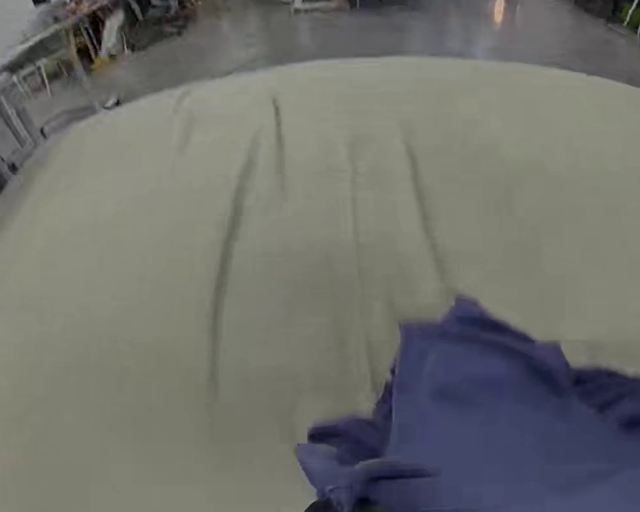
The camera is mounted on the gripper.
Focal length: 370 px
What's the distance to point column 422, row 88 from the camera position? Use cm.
approx. 64.2 cm
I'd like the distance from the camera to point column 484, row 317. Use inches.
approx. 12.4 in
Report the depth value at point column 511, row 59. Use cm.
approx. 206.3 cm
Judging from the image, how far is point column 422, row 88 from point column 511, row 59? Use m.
approx. 2.052 m
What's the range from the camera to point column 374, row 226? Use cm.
approx. 40.8 cm
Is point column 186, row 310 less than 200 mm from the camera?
no
